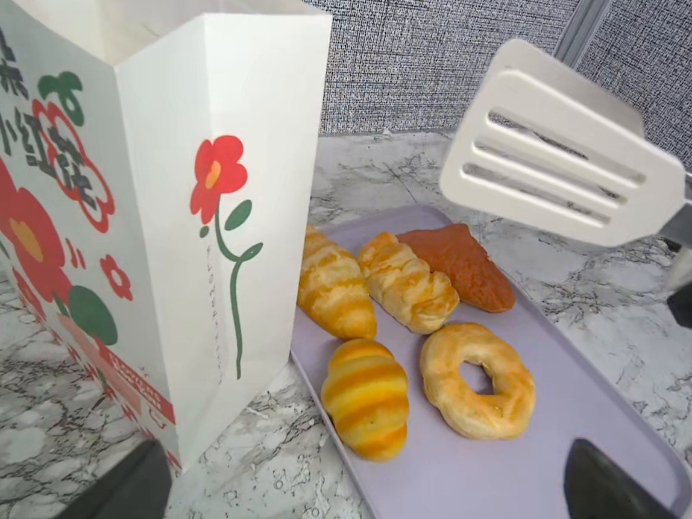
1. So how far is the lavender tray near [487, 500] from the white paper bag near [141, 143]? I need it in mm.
It comes to 327 mm.
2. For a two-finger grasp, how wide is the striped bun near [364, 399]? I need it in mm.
roughly 67 mm
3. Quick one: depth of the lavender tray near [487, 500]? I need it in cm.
The lavender tray near [487, 500] sits about 30.8 cm away.
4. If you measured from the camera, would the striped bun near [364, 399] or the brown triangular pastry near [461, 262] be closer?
the striped bun
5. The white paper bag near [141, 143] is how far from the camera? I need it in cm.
The white paper bag near [141, 143] sits about 12.7 cm away.
